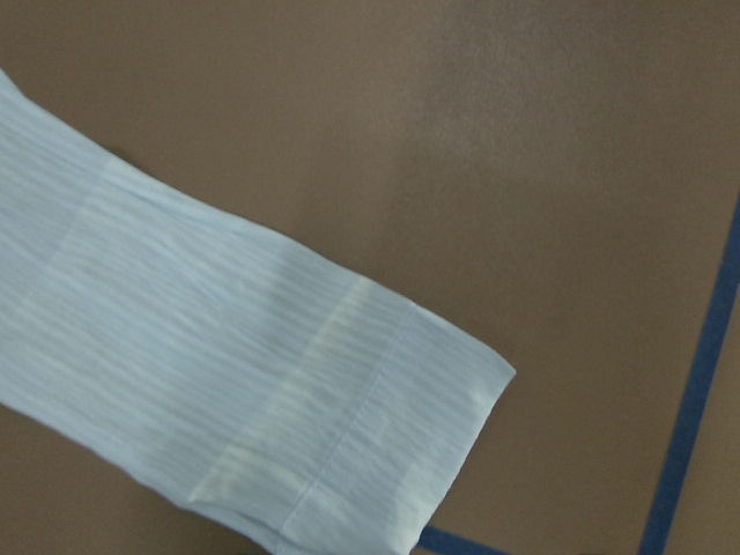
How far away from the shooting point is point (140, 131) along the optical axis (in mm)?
247

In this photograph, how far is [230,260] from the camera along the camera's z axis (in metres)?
0.239

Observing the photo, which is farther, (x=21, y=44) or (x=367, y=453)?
(x=21, y=44)

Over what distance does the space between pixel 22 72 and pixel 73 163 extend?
53 millimetres

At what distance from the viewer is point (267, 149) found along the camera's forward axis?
0.244m

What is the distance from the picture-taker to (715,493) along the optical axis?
0.225m

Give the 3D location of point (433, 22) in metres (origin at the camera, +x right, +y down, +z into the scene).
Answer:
(0.028, -0.117, 0.248)

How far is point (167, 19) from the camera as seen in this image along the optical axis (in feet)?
0.827

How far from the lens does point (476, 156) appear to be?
0.790ft

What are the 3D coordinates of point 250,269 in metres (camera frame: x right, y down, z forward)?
(-0.054, -0.003, 0.239)

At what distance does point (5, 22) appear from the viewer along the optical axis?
10.03 inches

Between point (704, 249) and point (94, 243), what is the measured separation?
27.2cm

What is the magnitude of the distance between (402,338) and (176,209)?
0.117m

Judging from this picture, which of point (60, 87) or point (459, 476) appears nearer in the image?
point (459, 476)

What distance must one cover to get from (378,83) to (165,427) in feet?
0.593

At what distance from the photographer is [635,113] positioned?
9.47 inches

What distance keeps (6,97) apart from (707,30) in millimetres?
326

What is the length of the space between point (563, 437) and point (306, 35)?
0.214 m

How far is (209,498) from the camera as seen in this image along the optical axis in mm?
230

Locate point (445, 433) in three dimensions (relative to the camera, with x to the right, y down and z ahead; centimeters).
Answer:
(3.2, 6.8, 23.0)
